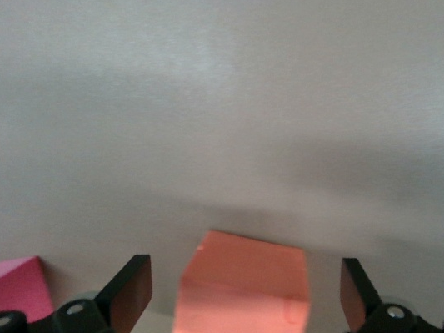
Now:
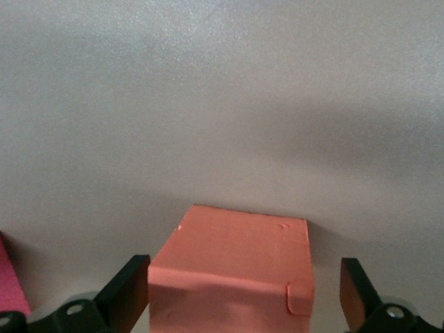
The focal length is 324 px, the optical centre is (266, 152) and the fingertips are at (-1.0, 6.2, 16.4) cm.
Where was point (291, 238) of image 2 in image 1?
[292, 262]
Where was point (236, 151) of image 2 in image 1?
[250, 182]
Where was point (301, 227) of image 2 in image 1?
[301, 254]
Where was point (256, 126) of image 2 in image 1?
[267, 159]
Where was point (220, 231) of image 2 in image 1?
[233, 253]
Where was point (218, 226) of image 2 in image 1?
[231, 249]
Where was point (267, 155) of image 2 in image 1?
[277, 185]
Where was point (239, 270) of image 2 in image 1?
[248, 284]
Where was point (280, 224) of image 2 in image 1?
[283, 250]
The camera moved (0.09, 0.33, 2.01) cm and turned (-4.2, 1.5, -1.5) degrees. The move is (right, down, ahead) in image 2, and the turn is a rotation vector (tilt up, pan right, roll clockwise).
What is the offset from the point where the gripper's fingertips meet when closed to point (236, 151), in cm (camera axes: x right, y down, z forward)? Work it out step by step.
Same point in image 1: (250, 182)
Lens distortion: small
With the camera's turn undone = (250, 182) rotated by (4.2, -1.5, 1.5) degrees = (241, 158)
Disparity in y = 158 - 151 = 7 px, too small to triangulate
Estimated depth ≈ 16.6 cm
Right of the camera = (x - centre x) * depth / focal length = (236 - 266) * 16.6 / 324 = -1.5 cm
Down from the camera = (y - centre y) * depth / focal length = (151 - 152) * 16.6 / 324 = -0.1 cm
Offset = (right, down, depth) - fingertips = (-1.5, -0.1, 16.6) - (-1.0, 6.2, 16.4) = (-0.5, -6.3, 0.2) cm
Between the fingers? no
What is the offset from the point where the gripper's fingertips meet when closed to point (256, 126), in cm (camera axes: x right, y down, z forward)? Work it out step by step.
Same point in image 1: (267, 159)
Lens distortion: small
With the camera's turn undone = (267, 159) rotated by (4.2, -1.5, 1.5) degrees = (259, 135)
Disparity in y = 135 - 126 = 9 px, too small to triangulate
Estimated depth ≈ 16.2 cm
Right of the camera = (x - centre x) * depth / focal length = (256 - 266) * 16.2 / 324 = -0.5 cm
Down from the camera = (y - centre y) * depth / focal length = (126 - 152) * 16.2 / 324 = -1.3 cm
Offset = (right, down, depth) - fingertips = (-0.5, -1.3, 16.2) - (-1.0, 6.2, 16.4) = (0.5, -7.5, -0.2) cm
Between the fingers? no
